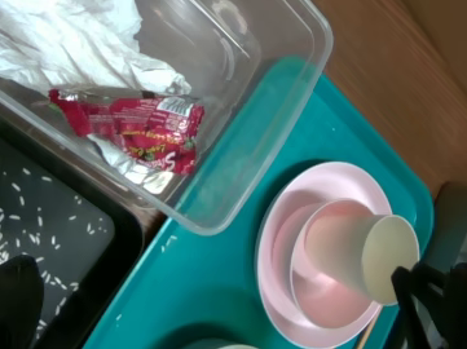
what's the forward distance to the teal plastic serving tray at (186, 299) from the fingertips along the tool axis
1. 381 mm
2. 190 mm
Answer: 2. 190 mm
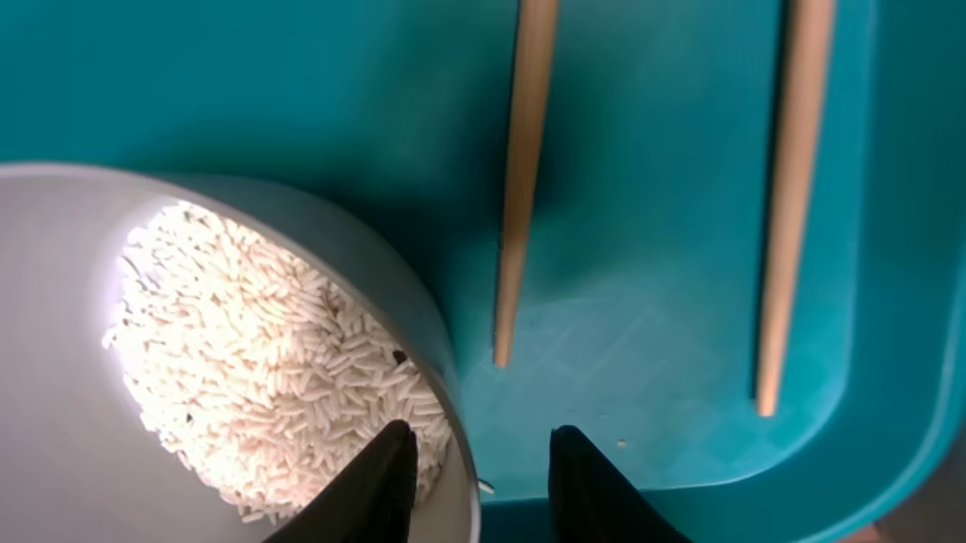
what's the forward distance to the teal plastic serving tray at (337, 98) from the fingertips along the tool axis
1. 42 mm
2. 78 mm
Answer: 1. 42 mm
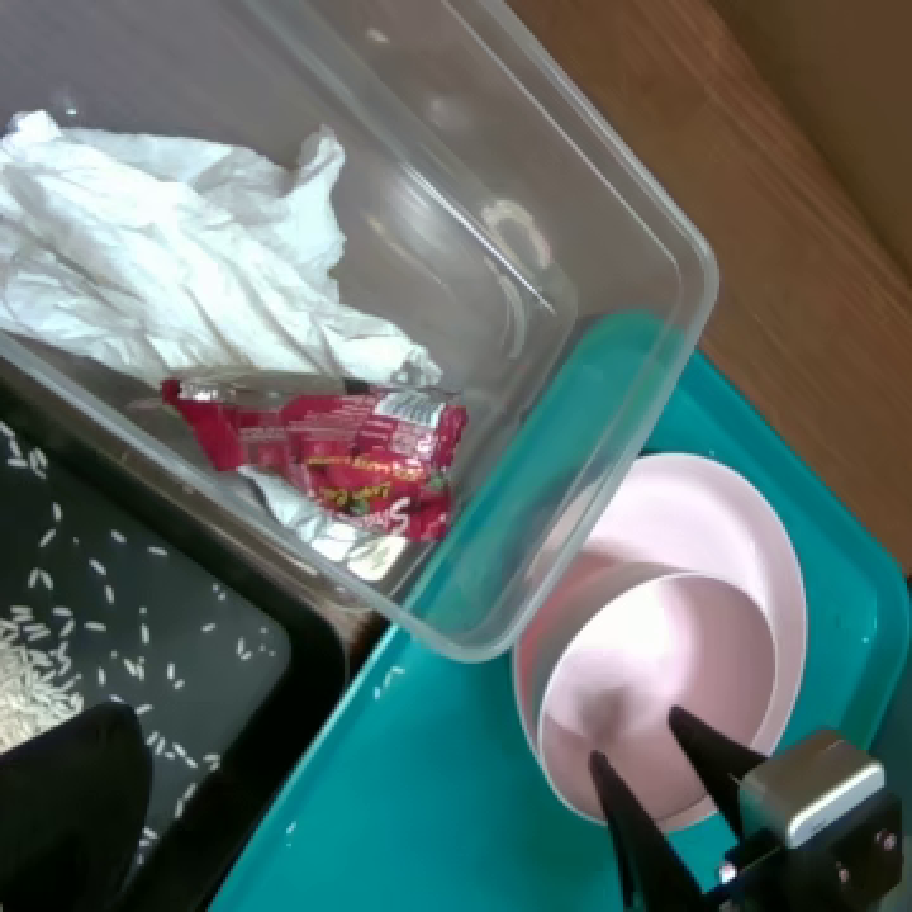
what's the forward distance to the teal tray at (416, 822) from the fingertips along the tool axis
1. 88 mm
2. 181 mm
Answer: 2. 181 mm
